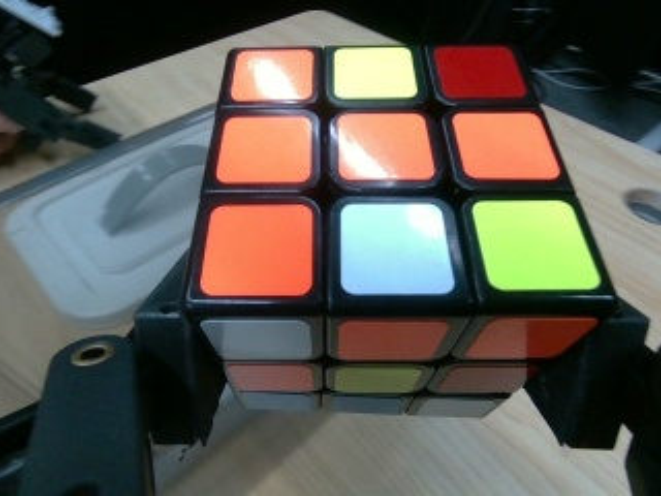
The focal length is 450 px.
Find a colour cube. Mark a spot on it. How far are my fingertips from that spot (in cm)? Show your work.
Where the fingertips would meet: pixel (357, 273), depth ~ 11.2 cm
Colour cube: pixel (397, 277), depth ~ 6.6 cm
Forward = object depth - fingertip depth = 6.6 - 11.2 = -4.6 cm
Right of the fingertips ~ 0.2 cm
Down from the fingertips ~ -0.2 cm
Straight-line distance = sqrt(forward**2 + right**2 + down**2) = sqrt((-4.6)**2 + 0.2**2 + (-0.2)**2) = 4.6 cm
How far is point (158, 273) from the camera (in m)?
0.342
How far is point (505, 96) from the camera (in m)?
0.085
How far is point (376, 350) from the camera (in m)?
0.075
